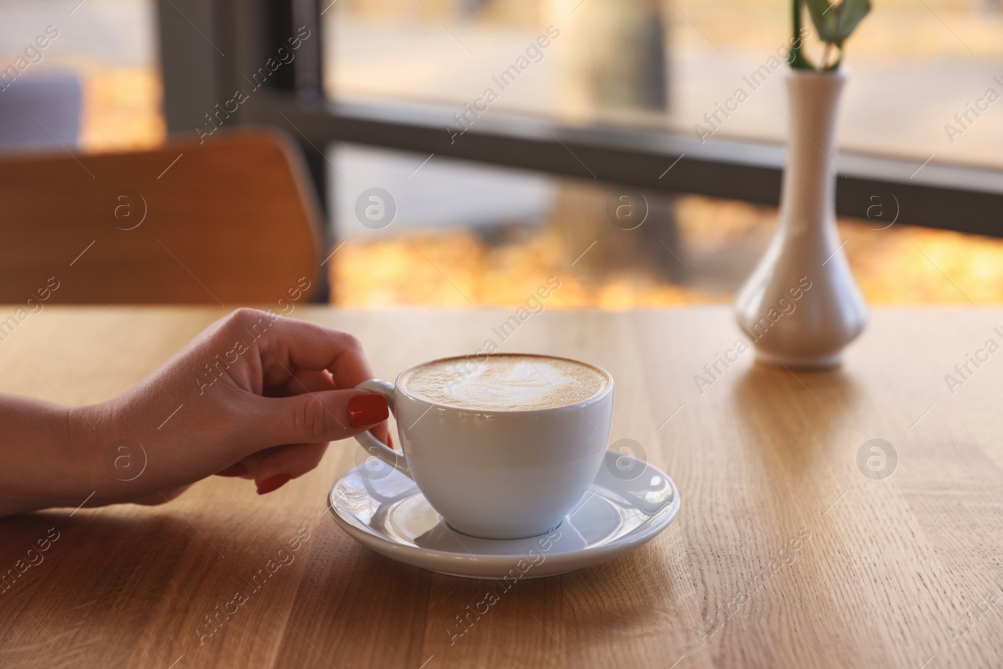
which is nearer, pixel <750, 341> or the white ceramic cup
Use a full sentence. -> Of pixel <750, 341> and the white ceramic cup, the shallower in depth is the white ceramic cup.
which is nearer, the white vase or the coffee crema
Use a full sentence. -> Of the white vase and the coffee crema, the shallower in depth is the coffee crema.
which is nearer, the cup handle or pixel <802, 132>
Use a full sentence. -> Of the cup handle and pixel <802, 132>, the shallower in depth is the cup handle.
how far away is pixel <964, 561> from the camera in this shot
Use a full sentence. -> From the viewpoint of this photo, pixel <964, 561> is 61.3 cm away.
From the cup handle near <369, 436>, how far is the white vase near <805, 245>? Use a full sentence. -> The straight-line distance between the cup handle near <369, 436> and the white vase near <805, 245> is 36.1 cm.
